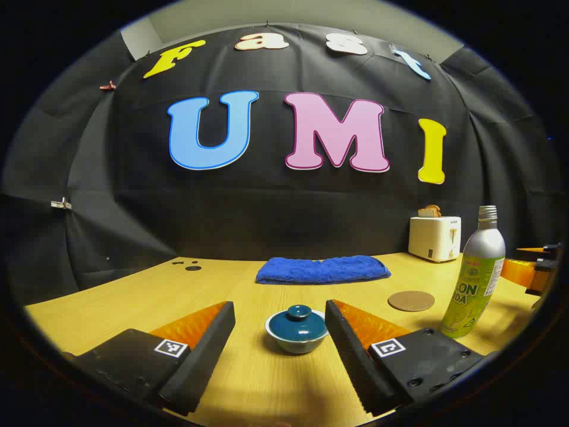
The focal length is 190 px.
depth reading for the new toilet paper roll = not visible
the small teal lidded ceramic teacup distance from viewpoint = 15.8 cm
